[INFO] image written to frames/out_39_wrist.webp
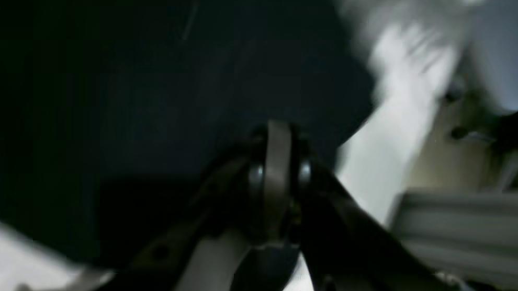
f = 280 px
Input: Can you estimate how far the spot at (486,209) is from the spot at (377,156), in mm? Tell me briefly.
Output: Straight line: 99 millimeters.
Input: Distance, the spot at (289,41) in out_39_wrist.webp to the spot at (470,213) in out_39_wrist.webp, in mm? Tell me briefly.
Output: ~208 millimeters
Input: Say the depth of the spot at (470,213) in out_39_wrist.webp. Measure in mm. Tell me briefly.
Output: 225 millimeters or so.
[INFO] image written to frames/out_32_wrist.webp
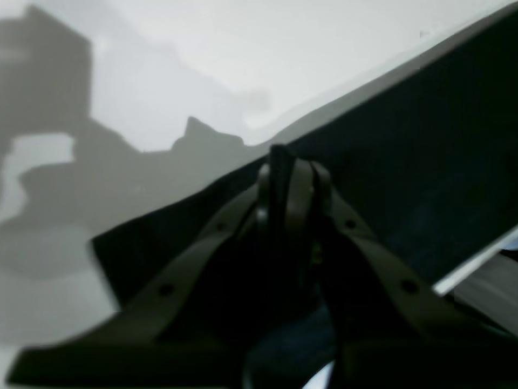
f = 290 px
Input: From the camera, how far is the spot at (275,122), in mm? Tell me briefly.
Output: Roughly 175 millimeters.
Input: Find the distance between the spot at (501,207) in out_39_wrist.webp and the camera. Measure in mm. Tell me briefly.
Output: The spot at (501,207) in out_39_wrist.webp sits about 207 millimeters away.
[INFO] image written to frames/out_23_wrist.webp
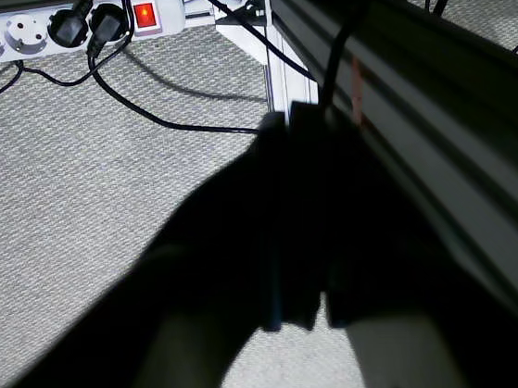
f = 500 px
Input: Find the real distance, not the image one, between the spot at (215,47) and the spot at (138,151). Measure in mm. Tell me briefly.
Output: Roughly 147 millimeters.
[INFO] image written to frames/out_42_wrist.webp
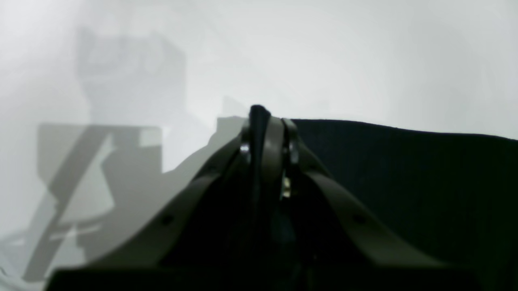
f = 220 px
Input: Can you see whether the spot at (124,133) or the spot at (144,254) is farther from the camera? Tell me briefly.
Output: the spot at (124,133)
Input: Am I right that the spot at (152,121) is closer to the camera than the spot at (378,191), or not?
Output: Yes.
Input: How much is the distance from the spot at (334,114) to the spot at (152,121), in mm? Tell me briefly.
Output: Roughly 119 millimeters.
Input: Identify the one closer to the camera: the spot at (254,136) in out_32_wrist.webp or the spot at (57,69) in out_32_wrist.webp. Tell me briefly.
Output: Closer: the spot at (57,69) in out_32_wrist.webp
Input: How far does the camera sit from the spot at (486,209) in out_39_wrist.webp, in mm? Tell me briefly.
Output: Roughly 216 millimeters.
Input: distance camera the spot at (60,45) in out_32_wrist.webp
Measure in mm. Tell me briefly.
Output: Its depth is about 130 millimeters.
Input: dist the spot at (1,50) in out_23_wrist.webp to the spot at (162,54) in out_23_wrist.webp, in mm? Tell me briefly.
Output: My estimate is 146 millimeters.
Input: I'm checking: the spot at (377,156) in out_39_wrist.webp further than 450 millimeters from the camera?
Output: No.
